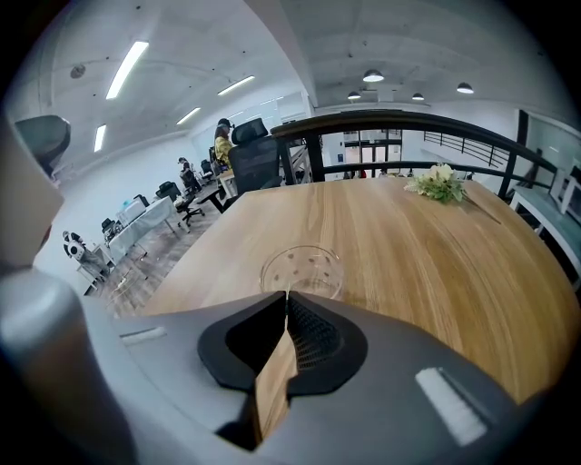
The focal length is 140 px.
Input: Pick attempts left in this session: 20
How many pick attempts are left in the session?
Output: 20 pick attempts
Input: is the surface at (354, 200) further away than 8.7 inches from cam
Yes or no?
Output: Yes.
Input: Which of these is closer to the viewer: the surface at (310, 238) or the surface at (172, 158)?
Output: The surface at (310, 238).
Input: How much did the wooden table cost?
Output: The photo can't tell me what the table cost.
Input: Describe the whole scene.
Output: A light wooden table fills the middle of the view, with a clear round dish near the gripper's jaws and some pale flowers with green leaves farther back on the right. Behind it are a black railing, a black office chair and a person in a yellow and dark top. More chairs and desks stand on the left, under a white ceiling with bright lights.
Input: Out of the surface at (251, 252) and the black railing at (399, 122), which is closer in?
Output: The surface at (251, 252).
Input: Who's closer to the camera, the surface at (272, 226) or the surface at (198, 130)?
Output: The surface at (272, 226).
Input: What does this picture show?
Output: A gripper reaches over a wooden table with a clear round dish on it, in a large white room that looks like an office or workshop.
